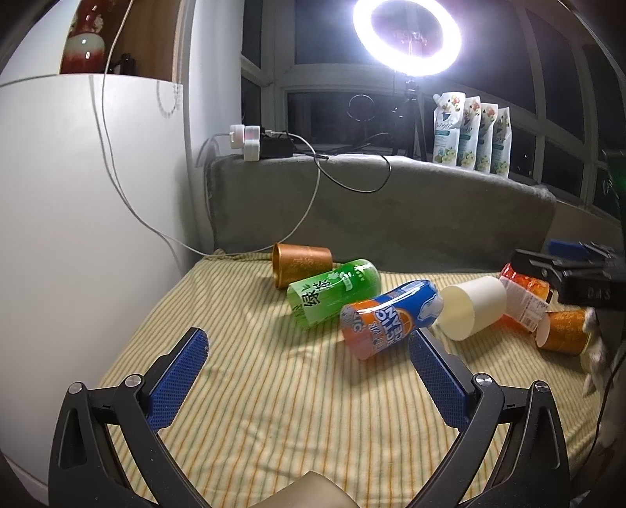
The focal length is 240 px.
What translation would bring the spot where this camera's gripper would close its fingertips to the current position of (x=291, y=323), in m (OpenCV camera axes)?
(-0.022, 0.049, 0.180)

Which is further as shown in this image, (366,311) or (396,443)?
(366,311)

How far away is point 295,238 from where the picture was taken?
47.7 centimetres

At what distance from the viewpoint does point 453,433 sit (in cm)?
15.1

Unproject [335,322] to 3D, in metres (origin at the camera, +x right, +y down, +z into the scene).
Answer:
(0.035, 0.082, 0.310)

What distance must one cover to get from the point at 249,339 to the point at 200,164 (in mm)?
402

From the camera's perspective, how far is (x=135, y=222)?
12.67 inches

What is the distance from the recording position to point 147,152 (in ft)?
1.053

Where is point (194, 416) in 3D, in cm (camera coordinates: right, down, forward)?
(-11.1, 15.3, 17.9)

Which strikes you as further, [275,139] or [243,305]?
[275,139]

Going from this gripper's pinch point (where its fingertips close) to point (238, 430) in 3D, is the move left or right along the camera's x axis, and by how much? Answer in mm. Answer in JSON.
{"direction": "left", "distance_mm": 64}

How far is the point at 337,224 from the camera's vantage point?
1.495ft

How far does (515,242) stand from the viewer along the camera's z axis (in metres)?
0.415

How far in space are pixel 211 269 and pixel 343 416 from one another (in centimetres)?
34.4

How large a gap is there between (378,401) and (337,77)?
4.017 ft

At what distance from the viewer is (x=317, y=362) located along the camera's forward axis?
0.253 meters

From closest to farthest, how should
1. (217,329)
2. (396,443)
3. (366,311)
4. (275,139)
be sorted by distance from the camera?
(396,443), (366,311), (217,329), (275,139)

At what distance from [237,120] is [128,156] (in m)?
0.450

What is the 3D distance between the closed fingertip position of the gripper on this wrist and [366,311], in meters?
0.122

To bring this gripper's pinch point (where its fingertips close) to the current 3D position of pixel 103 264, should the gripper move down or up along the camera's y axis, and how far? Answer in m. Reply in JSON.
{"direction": "up", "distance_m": 0.028}

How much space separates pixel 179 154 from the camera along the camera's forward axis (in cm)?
41.5

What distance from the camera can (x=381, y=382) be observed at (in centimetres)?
22.2

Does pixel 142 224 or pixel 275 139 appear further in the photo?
pixel 275 139

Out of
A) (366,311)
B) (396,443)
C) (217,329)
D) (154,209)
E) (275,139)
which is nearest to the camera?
(396,443)

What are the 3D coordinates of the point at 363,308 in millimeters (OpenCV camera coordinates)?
(56, 50, 240)

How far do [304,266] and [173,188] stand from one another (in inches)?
12.30

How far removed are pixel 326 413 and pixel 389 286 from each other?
0.245 m
